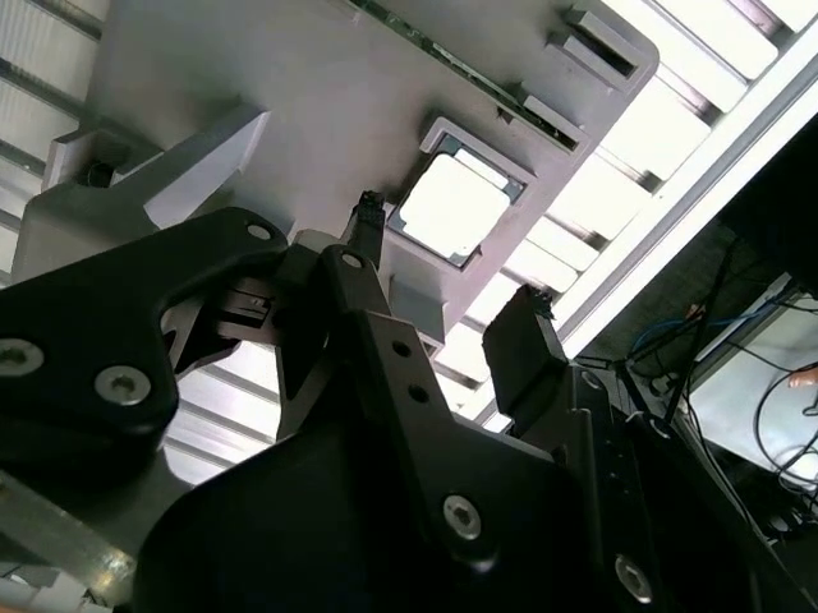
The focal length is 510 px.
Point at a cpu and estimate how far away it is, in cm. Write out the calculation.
Location: (458, 204)
Edge pixels: (425, 245), (477, 174)
Span in the image = √((477 - 425)² + (245 - 174)²) = 88 px
True span ≈ 4.3 cm
Distance = focal length · true span / span in the image = 510 · 4.3 / 88 = 24.9 cm
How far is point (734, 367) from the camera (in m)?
1.21
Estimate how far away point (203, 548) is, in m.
0.05
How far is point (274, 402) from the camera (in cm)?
34.4
